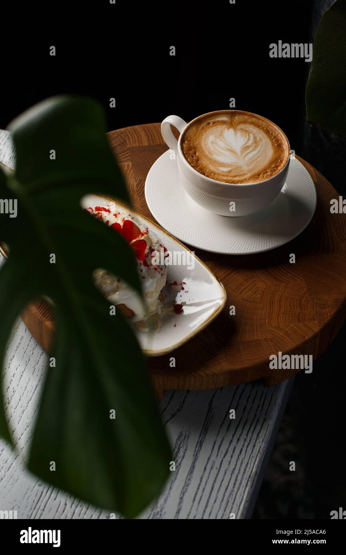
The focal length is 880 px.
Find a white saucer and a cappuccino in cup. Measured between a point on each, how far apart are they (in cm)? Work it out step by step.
White saucer: pixel (226, 227), depth ≈ 79.5 cm
Cappuccino in cup: pixel (229, 160), depth ≈ 78.9 cm
Difference across the image ≈ 6.0 cm
Depth difference = 79.5 - 78.9 = 0.6 cm
Distance = √(difference across the image² + depth difference²) = √(6.0² + 0.6²) = 6.0 cm
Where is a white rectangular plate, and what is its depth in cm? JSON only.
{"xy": [193, 292], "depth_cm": 73.4}
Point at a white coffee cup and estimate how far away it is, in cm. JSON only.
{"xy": [221, 190], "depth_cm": 75.5}
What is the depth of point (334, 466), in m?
1.034
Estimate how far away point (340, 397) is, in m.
1.052
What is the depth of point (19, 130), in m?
0.468
